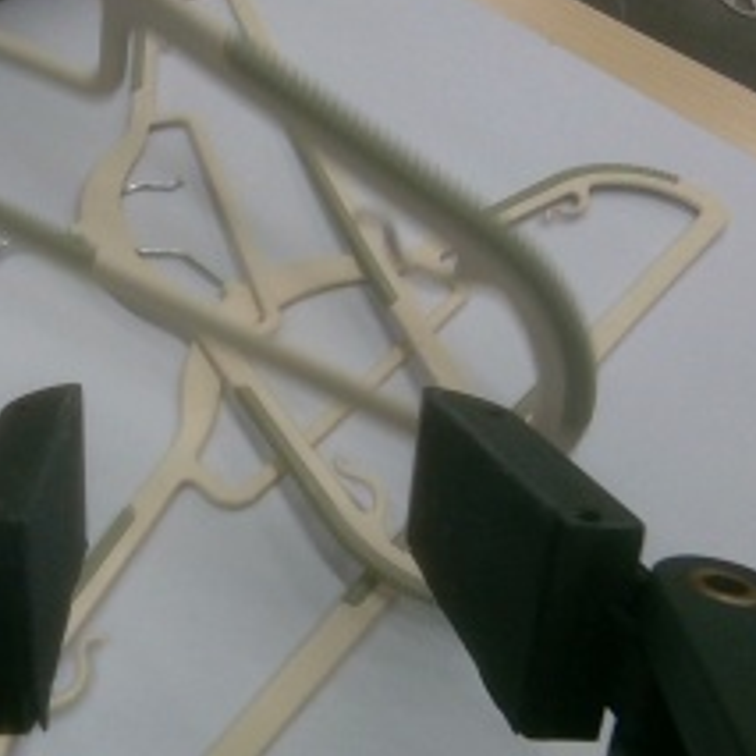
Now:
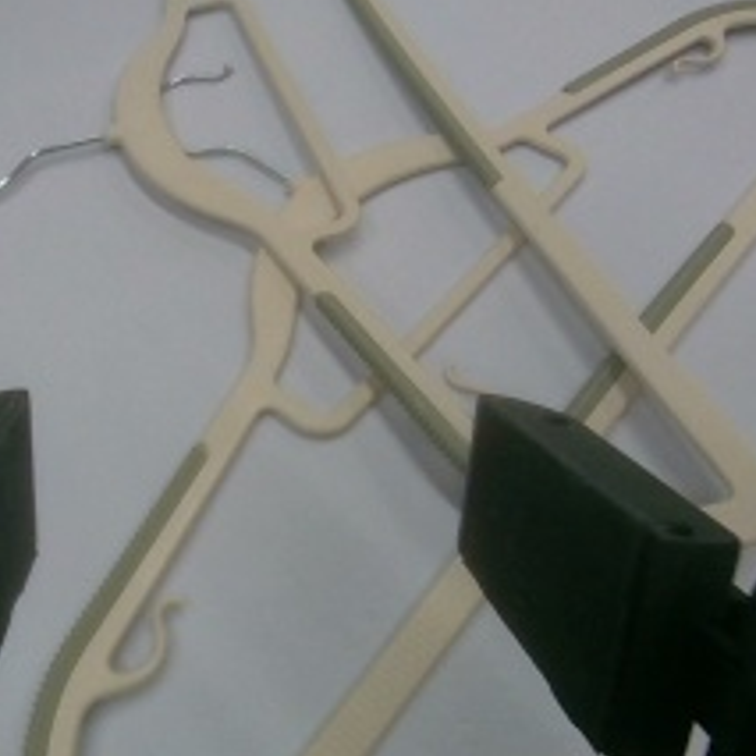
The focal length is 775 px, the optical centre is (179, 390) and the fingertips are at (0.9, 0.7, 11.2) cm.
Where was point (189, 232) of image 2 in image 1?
[134, 323]
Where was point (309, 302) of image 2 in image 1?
[230, 392]
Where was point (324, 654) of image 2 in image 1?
[217, 689]
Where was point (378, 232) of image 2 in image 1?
[292, 336]
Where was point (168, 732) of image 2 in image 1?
[84, 748]
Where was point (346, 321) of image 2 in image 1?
[258, 411]
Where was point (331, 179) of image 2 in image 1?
[258, 286]
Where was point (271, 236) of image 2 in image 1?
[205, 331]
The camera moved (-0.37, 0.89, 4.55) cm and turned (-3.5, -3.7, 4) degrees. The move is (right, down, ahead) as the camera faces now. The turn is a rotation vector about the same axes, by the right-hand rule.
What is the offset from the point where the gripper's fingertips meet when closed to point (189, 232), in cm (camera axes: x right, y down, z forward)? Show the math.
Match in image 1: (134, 323)
Lens distortion: small
With the camera's turn undone = (134, 323) rotated by (3.5, 3.7, -4) degrees = (178, 277)
Parallax in y = 277 − 232 = 45 px
Pixels from centre = 277 − 390 = -113 px
Depth = (focal length × move down − pixels from centre × move ahead) ÷ parallax = (775 × 0.89 − (-113) × 4.55) ÷ 45 = (689.75 − (-514.15)) ÷ 45 = 1203.9 ÷ 45 = 26.8 cm
Right of the camera = (x − centre x) × depth ÷ focal length = (189 − 179) × 26.8 ÷ 775 = 0.3 cm
Down from the camera = (y − centre y) × depth ÷ focal length = (232 − 390) × 26.8 ÷ 775 = -5.5 cm
Offset = (right, down, depth) − fingertips = (0.3, -5.5, 26.8) − (0.9, 0.7, 11.2) = (-0.6, -6.2, 15.6) cm
Between the fingers? no
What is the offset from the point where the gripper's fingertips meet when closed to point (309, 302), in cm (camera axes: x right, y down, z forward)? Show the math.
Match in image 1: (230, 392)
Lens distortion: small
With the camera's turn undone = (230, 392) rotated by (3.5, 3.7, -4) degrees = (279, 339)
Parallax in y = 339 − 302 = 37 px
Pixels from centre = 339 − 390 = -51 px
Depth = (focal length × move down − pixels from centre × move ahead) ÷ parallax = (775 × 0.89 − (-51) × 4.55) ÷ 37 = (689.75 − (-232.05)) ÷ 37 = 921.8 ÷ 37 = 24.9 cm
Right of the camera = (x − centre x) × depth ÷ focal length = (309 − 179) × 24.9 ÷ 775 = 4.2 cm
Down from the camera = (y − centre y) × depth ÷ focal length = (302 − 390) × 24.9 ÷ 775 = -2.8 cm
Offset = (right, down, depth) − fingertips = (4.2, -2.8, 24.9) − (0.9, 0.7, 11.2) = (3.3, -3.5, 13.7) cm
Between the fingers? no
